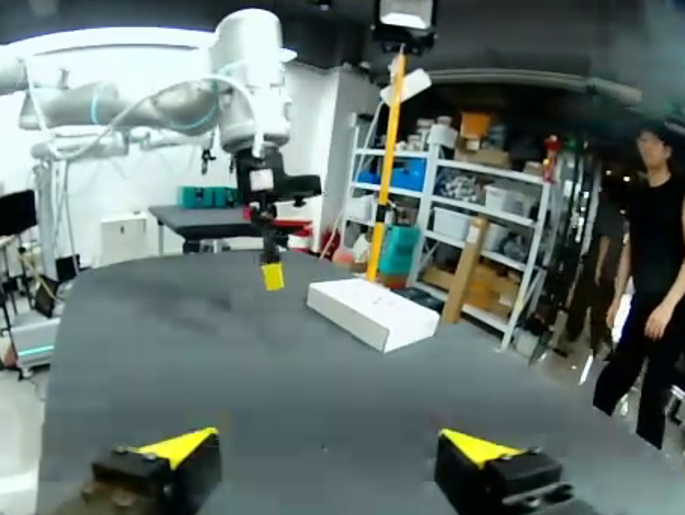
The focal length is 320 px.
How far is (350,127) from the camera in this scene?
3689 millimetres

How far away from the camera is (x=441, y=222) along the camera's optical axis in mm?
2886

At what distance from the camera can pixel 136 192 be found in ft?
8.374

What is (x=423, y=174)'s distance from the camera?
9.884 ft

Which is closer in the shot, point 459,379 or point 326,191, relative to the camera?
point 459,379

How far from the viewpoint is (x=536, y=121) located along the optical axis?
2.262 metres

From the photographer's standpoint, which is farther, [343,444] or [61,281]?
[61,281]

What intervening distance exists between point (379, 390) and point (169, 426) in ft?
0.830

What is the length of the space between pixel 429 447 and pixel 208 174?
327.2 centimetres

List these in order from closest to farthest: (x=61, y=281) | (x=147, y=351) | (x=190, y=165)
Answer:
(x=147, y=351)
(x=61, y=281)
(x=190, y=165)

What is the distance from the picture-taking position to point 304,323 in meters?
0.527

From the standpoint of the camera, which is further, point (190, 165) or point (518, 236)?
point (190, 165)

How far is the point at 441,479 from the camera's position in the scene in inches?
3.50

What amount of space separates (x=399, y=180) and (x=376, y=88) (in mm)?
1494

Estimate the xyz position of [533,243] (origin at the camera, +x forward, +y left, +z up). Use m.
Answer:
(2.138, -1.474, 0.165)

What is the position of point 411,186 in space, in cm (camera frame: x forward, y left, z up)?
(314.1, -69.9, 73.9)

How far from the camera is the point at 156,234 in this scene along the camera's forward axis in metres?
2.704

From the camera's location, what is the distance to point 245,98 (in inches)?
14.29

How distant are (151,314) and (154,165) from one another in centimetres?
279.4

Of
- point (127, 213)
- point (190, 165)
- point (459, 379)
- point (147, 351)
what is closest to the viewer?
point (147, 351)

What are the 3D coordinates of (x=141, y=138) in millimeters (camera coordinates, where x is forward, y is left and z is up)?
(1818, 1396, 926)

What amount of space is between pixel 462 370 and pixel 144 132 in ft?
7.754

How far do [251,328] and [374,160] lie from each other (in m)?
3.564
